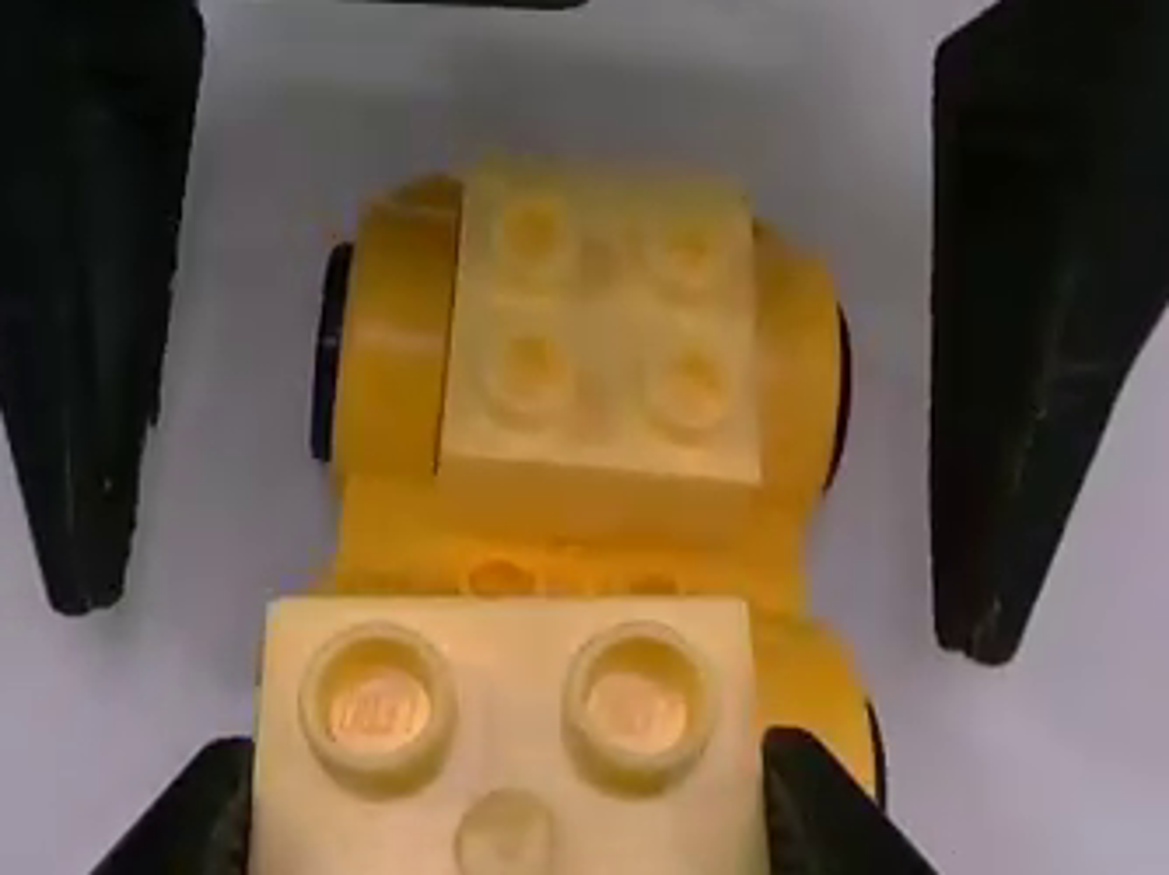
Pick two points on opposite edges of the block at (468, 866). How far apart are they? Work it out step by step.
Actual size ≈ 3.2 cm
Edge pixels: (250, 866), (764, 866)
Apparent size = 764 - 250 = 514 px
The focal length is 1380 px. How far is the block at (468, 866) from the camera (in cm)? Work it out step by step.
Depth = focal length · actual size / apparent size = 1380 · 3.2 / 514 = 8.6 cm
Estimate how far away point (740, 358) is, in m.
0.142
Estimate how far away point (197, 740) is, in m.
0.155
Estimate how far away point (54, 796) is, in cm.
15.0
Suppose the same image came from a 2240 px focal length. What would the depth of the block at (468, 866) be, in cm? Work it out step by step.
Depth = focal length · actual size / apparent size = 2240 · 3.2 / 514 = 13.9 cm
